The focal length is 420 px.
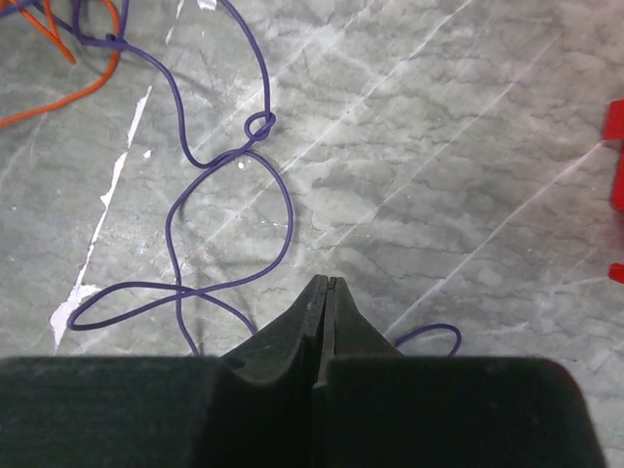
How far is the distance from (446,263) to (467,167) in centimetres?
3.9

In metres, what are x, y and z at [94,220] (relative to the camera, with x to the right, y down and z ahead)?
(-0.087, -0.005, 0.175)

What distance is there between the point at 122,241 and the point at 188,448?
0.528 feet

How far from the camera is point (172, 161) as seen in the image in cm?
16.9

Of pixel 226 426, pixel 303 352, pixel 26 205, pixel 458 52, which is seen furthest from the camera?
pixel 26 205

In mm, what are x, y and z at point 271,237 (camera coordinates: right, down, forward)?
(-16, 1, 171)

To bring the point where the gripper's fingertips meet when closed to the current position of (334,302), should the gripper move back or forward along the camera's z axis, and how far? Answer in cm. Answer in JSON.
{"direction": "back", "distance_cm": 3.6}

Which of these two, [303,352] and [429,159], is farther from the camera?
[429,159]

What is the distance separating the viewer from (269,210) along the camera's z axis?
0.556ft

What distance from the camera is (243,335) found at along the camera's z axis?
0.589 ft

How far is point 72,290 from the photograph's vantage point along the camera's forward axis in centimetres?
18.1

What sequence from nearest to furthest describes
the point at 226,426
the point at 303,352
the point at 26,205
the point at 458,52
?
the point at 226,426, the point at 303,352, the point at 458,52, the point at 26,205

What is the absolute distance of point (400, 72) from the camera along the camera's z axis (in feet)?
0.514

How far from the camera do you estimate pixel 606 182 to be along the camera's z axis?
158mm

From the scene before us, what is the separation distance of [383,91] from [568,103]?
72 mm

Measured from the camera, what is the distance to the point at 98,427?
0.031 metres

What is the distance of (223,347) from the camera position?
181 millimetres

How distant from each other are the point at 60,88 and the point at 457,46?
0.151m

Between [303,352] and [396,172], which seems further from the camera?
[396,172]

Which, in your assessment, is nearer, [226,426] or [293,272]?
[226,426]

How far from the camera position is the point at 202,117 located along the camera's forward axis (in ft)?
0.541

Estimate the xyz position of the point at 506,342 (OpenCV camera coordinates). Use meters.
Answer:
(0.082, 0.046, 0.172)

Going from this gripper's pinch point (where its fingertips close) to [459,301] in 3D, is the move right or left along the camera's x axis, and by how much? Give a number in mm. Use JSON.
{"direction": "right", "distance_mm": 55}

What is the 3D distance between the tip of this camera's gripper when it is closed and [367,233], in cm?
3.1

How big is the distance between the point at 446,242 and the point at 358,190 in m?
0.041

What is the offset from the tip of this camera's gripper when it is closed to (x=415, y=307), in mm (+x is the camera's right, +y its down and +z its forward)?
(37, 12, 23)

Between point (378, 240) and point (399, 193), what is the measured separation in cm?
2.0
